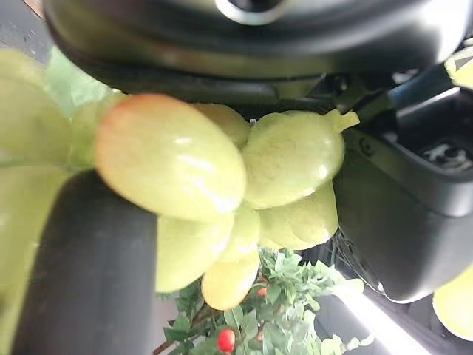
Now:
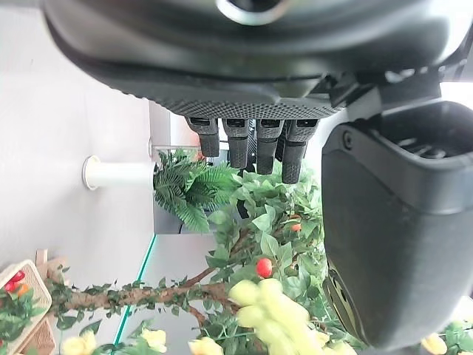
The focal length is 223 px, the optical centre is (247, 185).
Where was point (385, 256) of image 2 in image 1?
on the gripper
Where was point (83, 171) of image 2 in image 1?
hidden
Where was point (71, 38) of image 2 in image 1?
on the gripper
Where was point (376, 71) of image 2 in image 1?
on the gripper
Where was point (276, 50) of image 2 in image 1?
on the gripper
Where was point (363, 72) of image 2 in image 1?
on the gripper
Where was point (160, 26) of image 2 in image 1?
on the gripper
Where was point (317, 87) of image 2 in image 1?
on the gripper
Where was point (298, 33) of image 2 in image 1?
on the gripper
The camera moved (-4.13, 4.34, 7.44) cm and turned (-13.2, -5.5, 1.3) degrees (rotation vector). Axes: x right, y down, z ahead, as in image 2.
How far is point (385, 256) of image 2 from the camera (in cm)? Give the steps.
Same point in image 1: it moves with the camera, so can't triangulate
Estimated depth ≈ 6.5 cm
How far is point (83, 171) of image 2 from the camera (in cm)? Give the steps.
Same point in image 1: hidden, so can't triangulate
Estimated depth ≈ 156.6 cm
